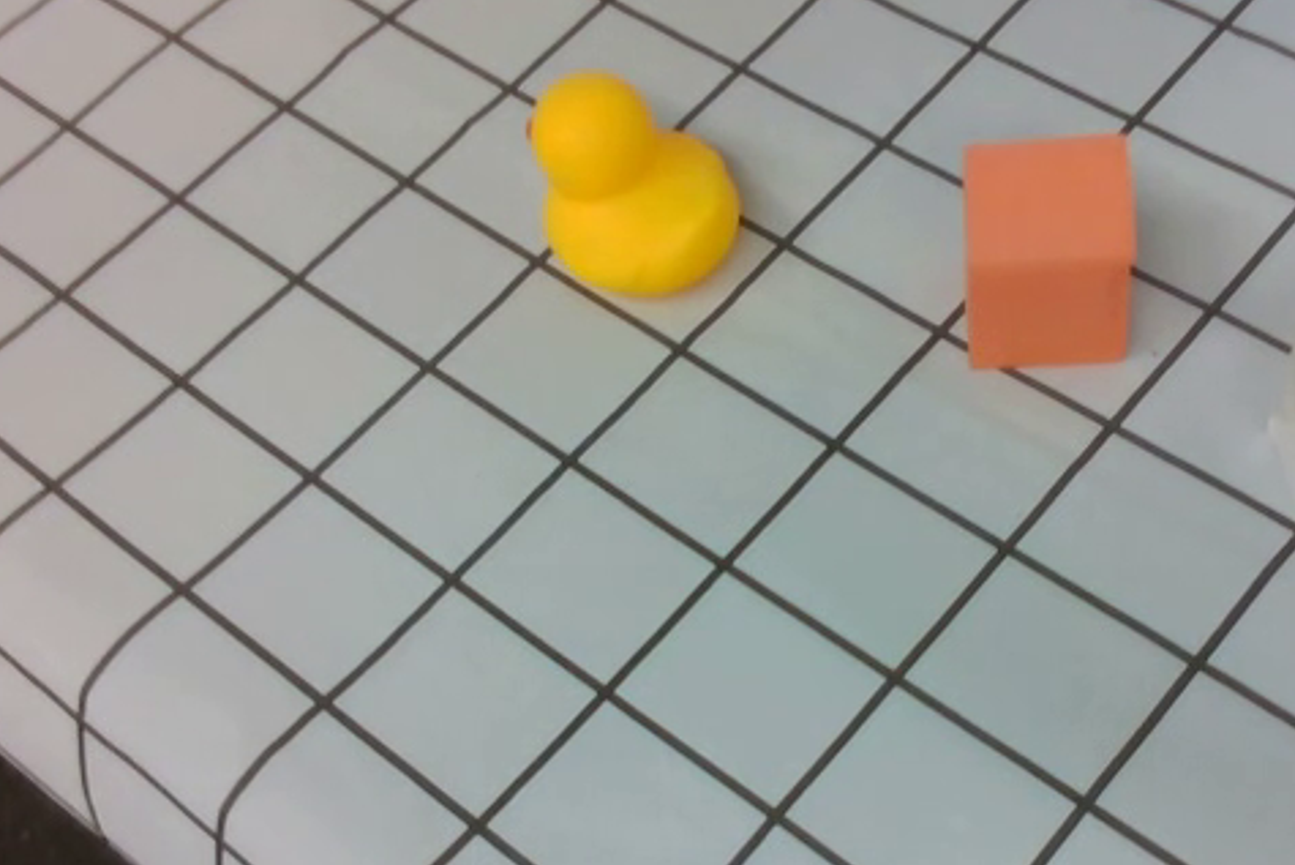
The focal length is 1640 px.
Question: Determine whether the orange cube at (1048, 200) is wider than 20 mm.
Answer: yes

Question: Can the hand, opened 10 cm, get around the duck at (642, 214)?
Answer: yes

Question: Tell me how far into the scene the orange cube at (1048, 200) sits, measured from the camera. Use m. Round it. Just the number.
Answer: 0.36

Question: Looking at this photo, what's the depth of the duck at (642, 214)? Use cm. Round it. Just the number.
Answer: 39

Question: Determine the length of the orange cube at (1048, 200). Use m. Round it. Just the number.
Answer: 0.05

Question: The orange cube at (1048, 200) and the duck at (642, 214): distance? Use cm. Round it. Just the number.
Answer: 10

